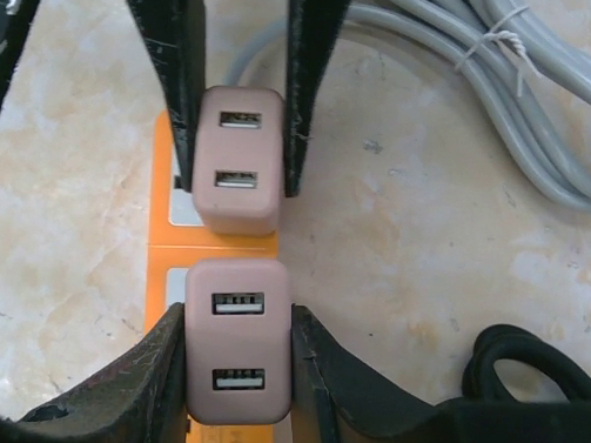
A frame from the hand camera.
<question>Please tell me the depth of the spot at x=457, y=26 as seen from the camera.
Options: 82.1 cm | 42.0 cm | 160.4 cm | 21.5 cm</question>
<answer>21.5 cm</answer>
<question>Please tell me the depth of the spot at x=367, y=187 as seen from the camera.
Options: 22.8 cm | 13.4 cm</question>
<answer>22.8 cm</answer>
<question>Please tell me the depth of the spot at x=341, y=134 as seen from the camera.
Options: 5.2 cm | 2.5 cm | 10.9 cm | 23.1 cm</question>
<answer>23.1 cm</answer>
